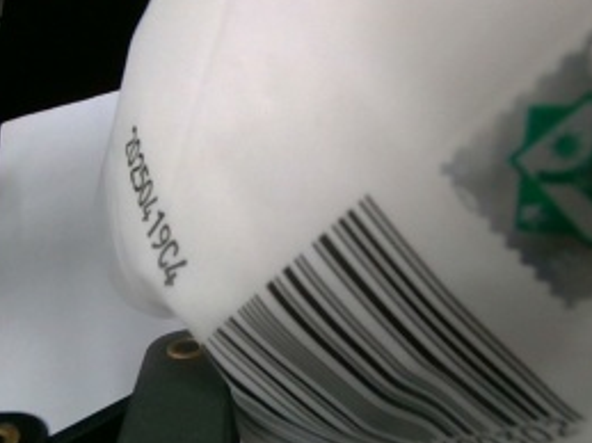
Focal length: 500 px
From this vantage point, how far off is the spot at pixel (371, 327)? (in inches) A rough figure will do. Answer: Somewhere near 2 in.
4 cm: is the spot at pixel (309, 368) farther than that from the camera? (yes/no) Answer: Yes.
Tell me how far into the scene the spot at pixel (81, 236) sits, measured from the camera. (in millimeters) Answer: Close to 262 mm.
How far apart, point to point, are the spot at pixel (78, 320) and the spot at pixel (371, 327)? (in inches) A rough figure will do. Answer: Just about 8 in.
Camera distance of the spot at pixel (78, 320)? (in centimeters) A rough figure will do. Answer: About 22 cm.
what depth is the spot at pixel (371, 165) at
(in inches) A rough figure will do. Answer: Close to 2 in.
